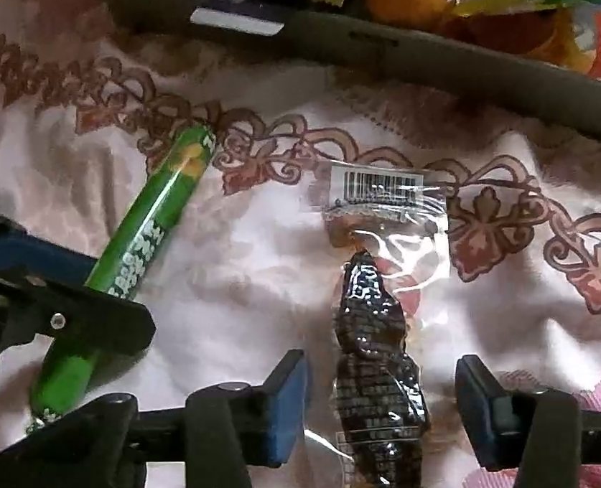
From the look of it, the spot at (331, 2) is 21.4 cm from the camera.
The distance from the camera to the spot at (167, 364) comes out to 18.5 cm.
In this photo, of the spot at (279, 215) and the spot at (167, 59), the one closer to the camera is the spot at (279, 215).
The spot at (94, 67) lies at roughly 28.1 cm from the camera.
Of the spot at (157, 42) and the spot at (64, 170), the one nearer the lens is the spot at (64, 170).
As the crow flies, the spot at (279, 215) to the spot at (167, 59) is 13.2 cm.
The Euclidean distance from the spot at (64, 170) to the spot at (94, 67) measures 7.4 cm.
